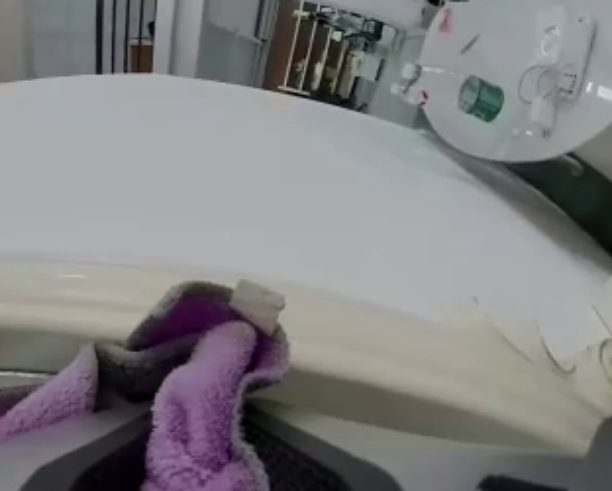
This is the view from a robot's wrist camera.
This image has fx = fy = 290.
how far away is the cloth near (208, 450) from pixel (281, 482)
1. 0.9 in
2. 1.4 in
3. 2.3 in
1. 0.9 in
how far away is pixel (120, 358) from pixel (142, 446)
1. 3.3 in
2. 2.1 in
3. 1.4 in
3. 1.4 in
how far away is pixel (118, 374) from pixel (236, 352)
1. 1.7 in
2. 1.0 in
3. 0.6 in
1. 1.7 in
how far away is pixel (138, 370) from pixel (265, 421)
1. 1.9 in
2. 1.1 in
1. 1.9 in
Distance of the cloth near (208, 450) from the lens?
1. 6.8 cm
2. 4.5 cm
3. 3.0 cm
1. 6.8 cm
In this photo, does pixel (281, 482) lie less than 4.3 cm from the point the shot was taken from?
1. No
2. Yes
1. No
